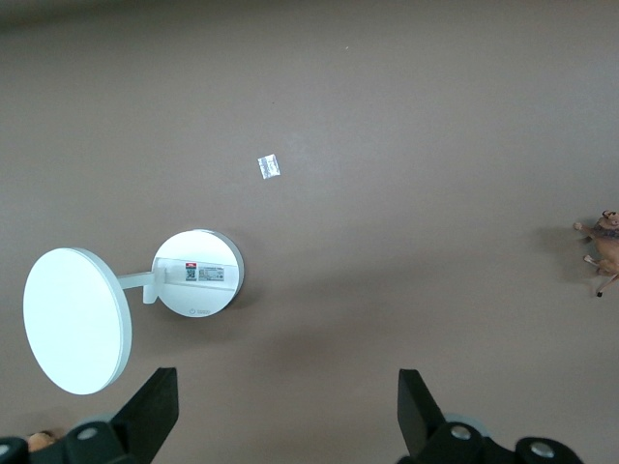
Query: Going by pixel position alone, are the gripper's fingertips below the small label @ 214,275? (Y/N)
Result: Y
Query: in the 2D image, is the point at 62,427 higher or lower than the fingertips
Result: lower
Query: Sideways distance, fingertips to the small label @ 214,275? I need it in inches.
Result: 4.8 inches to the left
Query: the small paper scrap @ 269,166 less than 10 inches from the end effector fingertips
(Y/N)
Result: N
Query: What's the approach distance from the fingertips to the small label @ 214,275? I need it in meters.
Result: approx. 0.339 meters
